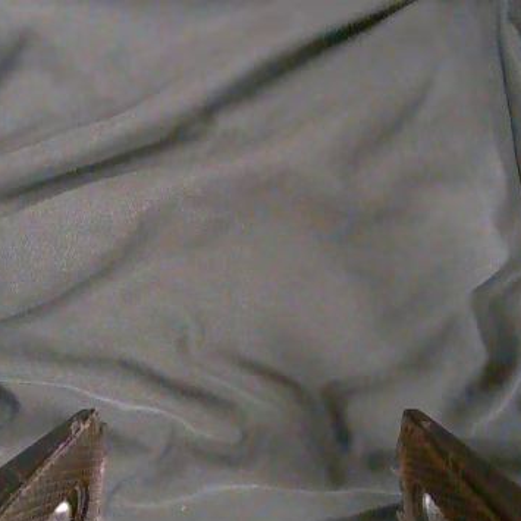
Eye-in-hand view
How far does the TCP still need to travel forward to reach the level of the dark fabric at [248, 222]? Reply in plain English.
It's 16.8 cm.
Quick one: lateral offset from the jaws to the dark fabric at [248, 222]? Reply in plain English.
0.3 cm to the left, more or less.
